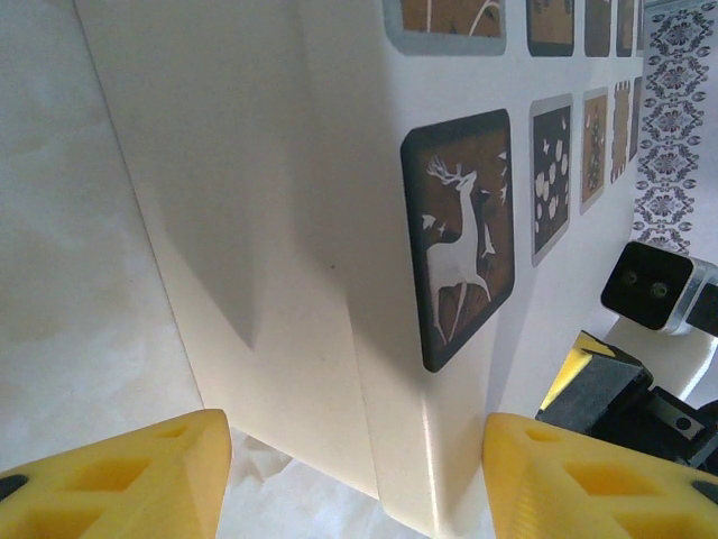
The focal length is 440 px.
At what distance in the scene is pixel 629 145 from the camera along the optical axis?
0.693ft

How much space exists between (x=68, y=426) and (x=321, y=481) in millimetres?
109

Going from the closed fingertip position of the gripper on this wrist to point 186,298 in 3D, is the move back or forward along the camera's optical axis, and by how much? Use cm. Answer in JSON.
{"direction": "forward", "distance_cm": 2.2}

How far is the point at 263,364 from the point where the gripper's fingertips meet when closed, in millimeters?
27

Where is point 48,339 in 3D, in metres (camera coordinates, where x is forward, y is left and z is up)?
(0.103, 0.071, -0.016)

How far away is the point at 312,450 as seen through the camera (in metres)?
0.108

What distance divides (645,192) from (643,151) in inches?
2.42

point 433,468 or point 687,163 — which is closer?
point 433,468

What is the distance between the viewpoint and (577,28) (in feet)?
0.387

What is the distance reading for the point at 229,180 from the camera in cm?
8.5

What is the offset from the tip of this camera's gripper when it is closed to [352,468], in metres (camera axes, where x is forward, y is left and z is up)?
(0.006, 0.001, -0.010)

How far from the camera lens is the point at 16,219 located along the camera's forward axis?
0.315ft

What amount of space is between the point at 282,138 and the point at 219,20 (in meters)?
0.022

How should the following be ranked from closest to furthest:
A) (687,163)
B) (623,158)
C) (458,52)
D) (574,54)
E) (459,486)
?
1. (458,52)
2. (459,486)
3. (574,54)
4. (623,158)
5. (687,163)

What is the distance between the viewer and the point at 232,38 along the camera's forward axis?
70 mm

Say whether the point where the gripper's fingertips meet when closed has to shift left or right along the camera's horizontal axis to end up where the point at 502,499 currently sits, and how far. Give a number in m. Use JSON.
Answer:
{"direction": "right", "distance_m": 0.028}

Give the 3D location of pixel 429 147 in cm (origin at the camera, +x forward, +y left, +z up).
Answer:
(6.5, -1.1, 1.8)

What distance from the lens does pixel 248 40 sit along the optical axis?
0.225 ft

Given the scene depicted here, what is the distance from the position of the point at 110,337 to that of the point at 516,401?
4.14 inches

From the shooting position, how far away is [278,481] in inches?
6.55

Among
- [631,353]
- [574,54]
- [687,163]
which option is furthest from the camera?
[687,163]

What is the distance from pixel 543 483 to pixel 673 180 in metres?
0.723

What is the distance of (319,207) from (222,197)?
2.7 cm

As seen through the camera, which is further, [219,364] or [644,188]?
[644,188]

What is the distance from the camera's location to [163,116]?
0.302 feet

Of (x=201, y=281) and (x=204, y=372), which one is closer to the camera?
(x=201, y=281)

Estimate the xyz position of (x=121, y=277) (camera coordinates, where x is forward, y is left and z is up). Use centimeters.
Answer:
(11.5, 6.0, -0.1)
